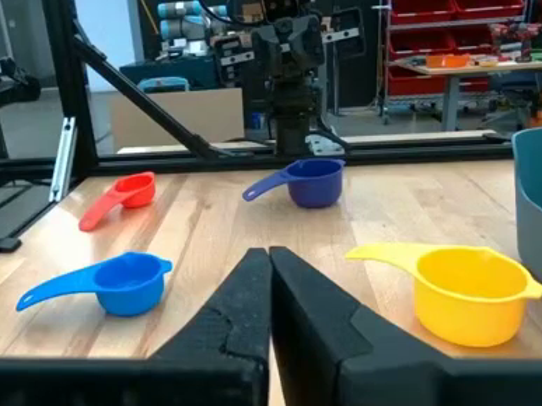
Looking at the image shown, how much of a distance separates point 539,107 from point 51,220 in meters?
3.399

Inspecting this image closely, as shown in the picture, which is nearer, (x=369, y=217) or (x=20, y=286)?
(x=20, y=286)

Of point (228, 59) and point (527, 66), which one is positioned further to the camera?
point (527, 66)

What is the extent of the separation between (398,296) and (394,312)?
0.088 ft

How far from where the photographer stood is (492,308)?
328 mm

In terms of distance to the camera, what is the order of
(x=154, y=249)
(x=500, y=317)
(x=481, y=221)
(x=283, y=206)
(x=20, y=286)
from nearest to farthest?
(x=500, y=317) → (x=20, y=286) → (x=154, y=249) → (x=481, y=221) → (x=283, y=206)

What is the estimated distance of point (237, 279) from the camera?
8.6 centimetres

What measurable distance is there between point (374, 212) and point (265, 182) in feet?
0.462

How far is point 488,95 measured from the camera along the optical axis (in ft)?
13.126

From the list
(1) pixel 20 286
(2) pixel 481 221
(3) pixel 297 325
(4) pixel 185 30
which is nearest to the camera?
(3) pixel 297 325

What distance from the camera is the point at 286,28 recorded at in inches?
22.19

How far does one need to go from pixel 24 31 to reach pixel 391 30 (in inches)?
127.89

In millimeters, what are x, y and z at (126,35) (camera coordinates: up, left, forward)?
(1437, 1241, 3727)

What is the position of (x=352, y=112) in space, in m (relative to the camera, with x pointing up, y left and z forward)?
(0.910, -0.799, 4.641)

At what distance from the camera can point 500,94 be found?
3669 mm

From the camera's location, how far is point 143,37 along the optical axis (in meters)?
3.646

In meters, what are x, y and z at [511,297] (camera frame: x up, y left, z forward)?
(-0.064, -0.163, 0.329)

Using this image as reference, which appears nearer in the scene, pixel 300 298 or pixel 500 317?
pixel 300 298

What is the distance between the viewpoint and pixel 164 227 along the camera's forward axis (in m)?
0.561

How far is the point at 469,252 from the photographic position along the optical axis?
39.0 centimetres

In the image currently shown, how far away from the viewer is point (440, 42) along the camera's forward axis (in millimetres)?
4453

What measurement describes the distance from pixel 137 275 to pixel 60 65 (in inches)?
17.53

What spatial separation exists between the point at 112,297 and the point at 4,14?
373.1cm
